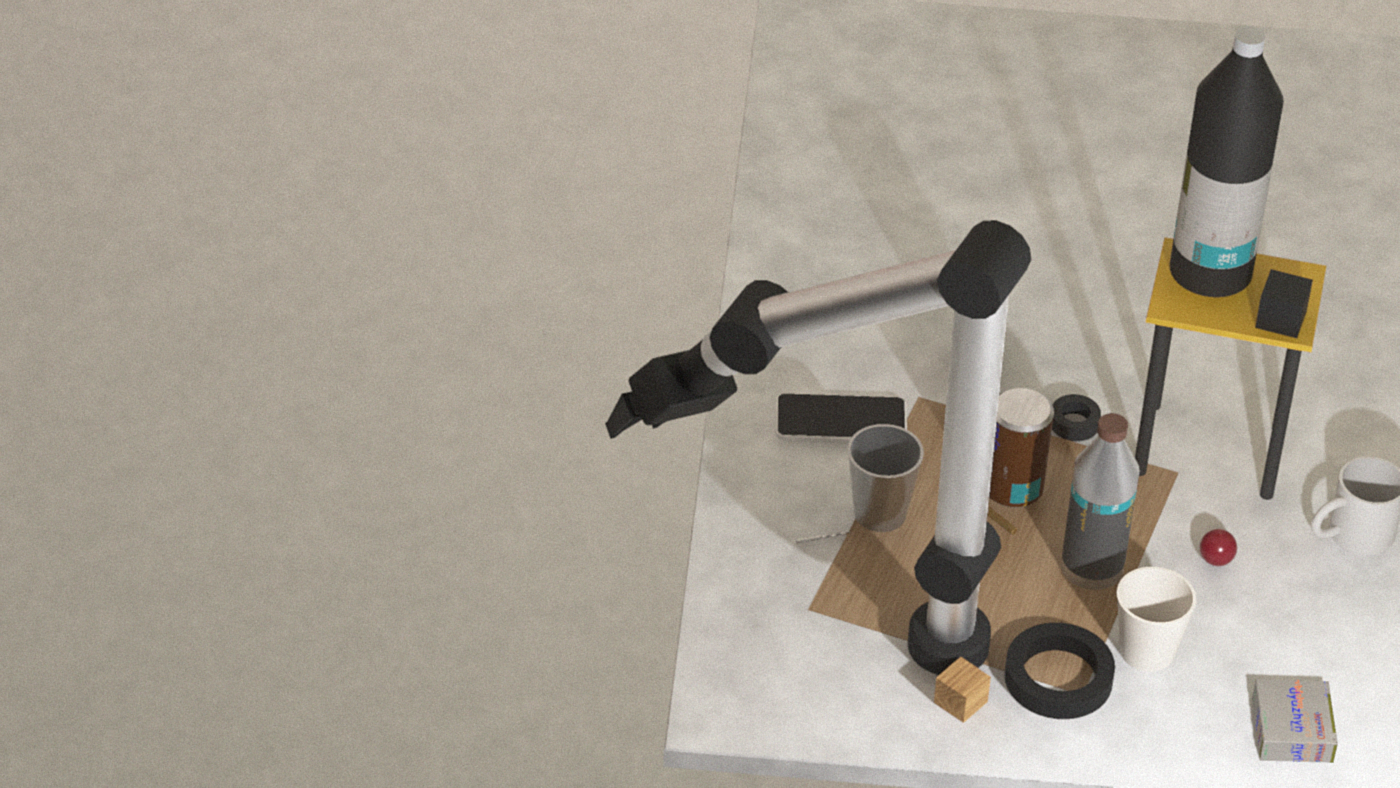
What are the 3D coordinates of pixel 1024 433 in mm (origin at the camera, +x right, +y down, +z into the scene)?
(340, 41, 3651)

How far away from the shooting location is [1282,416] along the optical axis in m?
3.665

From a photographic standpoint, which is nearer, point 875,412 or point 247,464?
point 875,412

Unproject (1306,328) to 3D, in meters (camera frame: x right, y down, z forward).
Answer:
(0.627, -0.068, 3.603)

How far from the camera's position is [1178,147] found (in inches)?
164.42

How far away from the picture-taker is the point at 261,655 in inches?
186.70

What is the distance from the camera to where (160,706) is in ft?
15.329

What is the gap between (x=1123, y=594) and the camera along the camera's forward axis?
355.4cm

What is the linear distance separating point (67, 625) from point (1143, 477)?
5.556 ft

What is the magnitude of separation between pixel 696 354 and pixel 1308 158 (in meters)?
1.061

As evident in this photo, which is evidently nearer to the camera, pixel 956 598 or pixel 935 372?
pixel 956 598

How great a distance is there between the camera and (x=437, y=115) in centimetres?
558.1

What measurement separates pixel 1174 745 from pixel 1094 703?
90 mm

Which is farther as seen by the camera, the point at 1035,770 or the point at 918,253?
the point at 918,253

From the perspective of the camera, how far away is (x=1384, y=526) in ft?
12.038

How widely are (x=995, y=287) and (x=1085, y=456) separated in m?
0.424

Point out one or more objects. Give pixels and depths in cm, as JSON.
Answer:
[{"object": "cup", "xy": [1153, 616], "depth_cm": 359.4}]

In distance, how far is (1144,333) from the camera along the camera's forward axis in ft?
12.920
